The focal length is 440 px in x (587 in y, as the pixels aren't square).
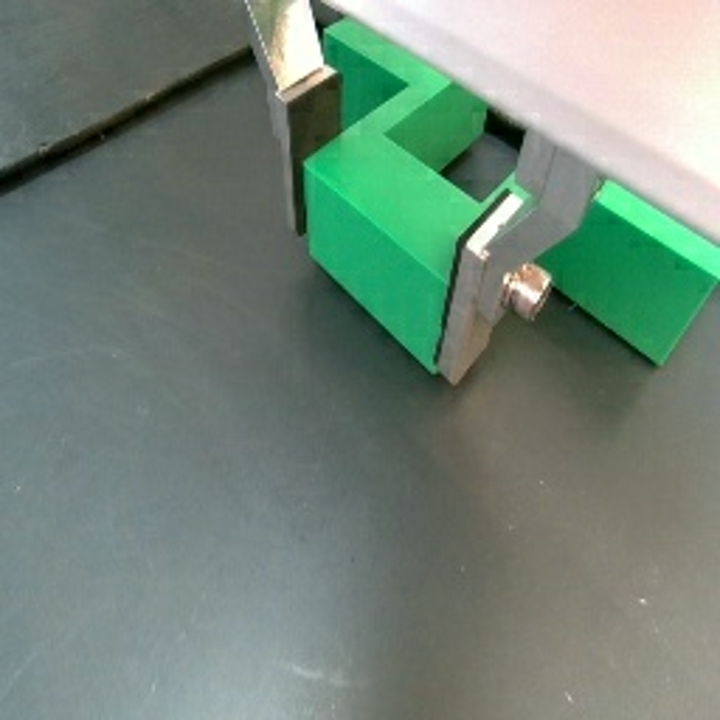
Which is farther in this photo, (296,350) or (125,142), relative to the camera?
(125,142)

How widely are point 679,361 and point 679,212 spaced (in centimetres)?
10.5

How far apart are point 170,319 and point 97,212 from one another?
67 mm

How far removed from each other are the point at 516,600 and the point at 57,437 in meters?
0.136

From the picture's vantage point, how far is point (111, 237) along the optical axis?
0.180 m

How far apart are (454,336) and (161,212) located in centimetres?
13.3

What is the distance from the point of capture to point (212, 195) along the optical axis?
7.62 inches

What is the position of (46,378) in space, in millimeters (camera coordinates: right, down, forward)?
(-101, 4, 145)

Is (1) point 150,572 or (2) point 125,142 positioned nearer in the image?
(1) point 150,572

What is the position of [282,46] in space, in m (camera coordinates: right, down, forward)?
(-0.022, -0.076, 0.141)

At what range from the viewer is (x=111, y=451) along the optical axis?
0.131 meters

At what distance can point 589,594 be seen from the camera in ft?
0.359

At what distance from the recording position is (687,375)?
142mm

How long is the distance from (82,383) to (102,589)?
5.6cm

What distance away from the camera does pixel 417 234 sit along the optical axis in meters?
0.136

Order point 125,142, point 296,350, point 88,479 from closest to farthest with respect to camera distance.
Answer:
point 88,479
point 296,350
point 125,142

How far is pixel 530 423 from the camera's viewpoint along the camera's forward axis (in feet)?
0.439

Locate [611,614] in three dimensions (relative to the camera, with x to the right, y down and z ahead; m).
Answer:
(0.064, 0.046, 0.107)

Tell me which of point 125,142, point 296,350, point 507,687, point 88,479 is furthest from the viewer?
point 125,142

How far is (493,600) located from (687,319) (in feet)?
0.315

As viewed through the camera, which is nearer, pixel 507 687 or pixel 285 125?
pixel 507 687

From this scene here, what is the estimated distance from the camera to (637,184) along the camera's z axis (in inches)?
2.52

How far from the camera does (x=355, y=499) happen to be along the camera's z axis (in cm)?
12.3
